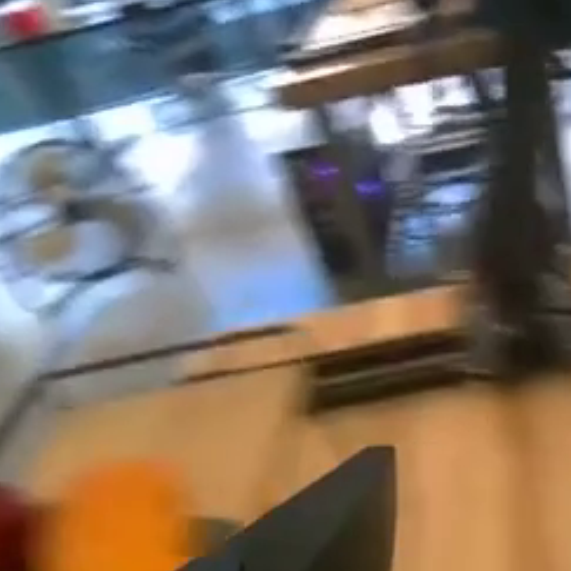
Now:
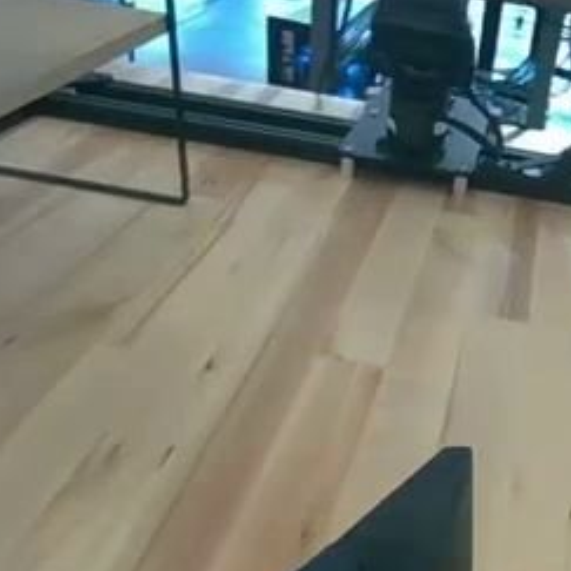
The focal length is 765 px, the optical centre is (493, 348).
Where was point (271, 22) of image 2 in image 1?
[281, 160]
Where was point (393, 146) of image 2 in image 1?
[514, 350]
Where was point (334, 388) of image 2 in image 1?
out of view
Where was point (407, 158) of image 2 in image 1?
[529, 360]
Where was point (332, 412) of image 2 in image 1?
out of view
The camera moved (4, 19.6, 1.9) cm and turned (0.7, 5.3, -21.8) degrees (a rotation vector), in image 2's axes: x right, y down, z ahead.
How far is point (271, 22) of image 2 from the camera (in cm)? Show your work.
Same point in image 1: (281, 160)
Lens distortion: small
With the camera's turn undone = (281, 160) rotated by (-0.7, -5.3, 21.8) degrees = (292, 85)
Disparity in y = 85 - 22 = 63 px
Pixels from centre = 85 - 348 = -263 px
Depth = (focal length * move down - pixels from centre * move ahead) / disparity = (765 * 19.6 - (-263) * 1.9) / 63 = (14994 - (-499.7)) / 63 = 15493.7 / 63 = 245.9 cm
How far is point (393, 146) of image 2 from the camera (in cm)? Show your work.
Same point in image 1: (514, 350)
Lens distortion: small
With the camera's turn undone = (514, 350) rotated by (-0.7, -5.3, 21.8) degrees = (441, 353)
Disparity in y = 353 - 146 = 207 px
Pixels from centre = 353 - 348 = 5 px
Depth = (focal length * move down - pixels from centre * move ahead) / disparity = (765 * 19.6 - 5 * 1.9) / 207 = (14994 - 9.5) / 207 = 14984.5 / 207 = 72.4 cm
